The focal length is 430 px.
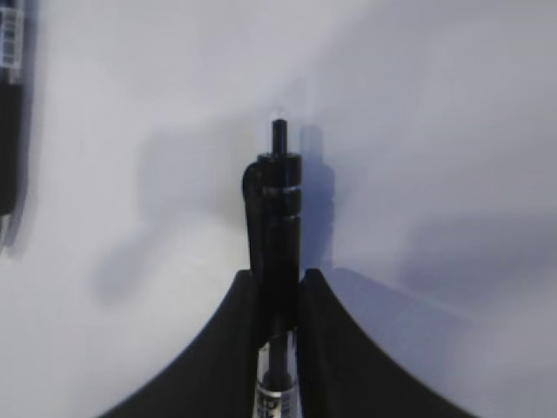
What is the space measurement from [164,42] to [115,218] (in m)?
0.06

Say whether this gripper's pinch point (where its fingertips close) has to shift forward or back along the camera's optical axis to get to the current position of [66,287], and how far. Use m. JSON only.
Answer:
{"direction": "forward", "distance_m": 0.020}

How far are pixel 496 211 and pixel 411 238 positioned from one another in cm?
2.5

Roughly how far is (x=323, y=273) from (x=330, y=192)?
26 mm

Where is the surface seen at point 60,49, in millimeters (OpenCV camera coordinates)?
(-63, -41, 124)

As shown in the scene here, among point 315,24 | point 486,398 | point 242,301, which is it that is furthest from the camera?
point 486,398

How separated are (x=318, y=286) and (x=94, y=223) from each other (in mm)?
76

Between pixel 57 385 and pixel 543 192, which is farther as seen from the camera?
pixel 57 385

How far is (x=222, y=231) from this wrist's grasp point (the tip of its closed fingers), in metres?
0.02

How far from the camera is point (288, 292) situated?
11.2cm

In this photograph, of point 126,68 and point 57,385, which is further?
point 57,385

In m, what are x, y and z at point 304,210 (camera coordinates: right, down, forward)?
(0.007, 0.006, 0.129)

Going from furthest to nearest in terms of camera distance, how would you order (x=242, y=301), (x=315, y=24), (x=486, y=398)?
(x=486, y=398) → (x=315, y=24) → (x=242, y=301)

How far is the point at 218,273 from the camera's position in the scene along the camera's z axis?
0.14m

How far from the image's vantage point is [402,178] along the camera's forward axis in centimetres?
12.4

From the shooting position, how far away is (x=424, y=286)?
0.13 meters

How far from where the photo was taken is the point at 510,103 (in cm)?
11.7

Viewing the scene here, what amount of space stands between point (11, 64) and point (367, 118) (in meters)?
0.10

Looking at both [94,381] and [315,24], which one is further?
[94,381]

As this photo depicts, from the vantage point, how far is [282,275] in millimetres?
111

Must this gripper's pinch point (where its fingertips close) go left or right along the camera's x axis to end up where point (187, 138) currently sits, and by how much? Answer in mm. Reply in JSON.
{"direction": "left", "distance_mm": 26}

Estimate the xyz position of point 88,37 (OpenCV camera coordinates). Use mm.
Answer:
(-54, -44, 122)

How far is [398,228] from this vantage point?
0.13 metres

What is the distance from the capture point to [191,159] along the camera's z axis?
12.8 centimetres

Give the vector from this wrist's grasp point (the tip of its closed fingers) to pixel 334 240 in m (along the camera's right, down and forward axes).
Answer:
(0.018, -0.011, 0.009)

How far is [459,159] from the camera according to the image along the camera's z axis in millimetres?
122

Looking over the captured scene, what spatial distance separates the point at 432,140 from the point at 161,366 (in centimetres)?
11.3
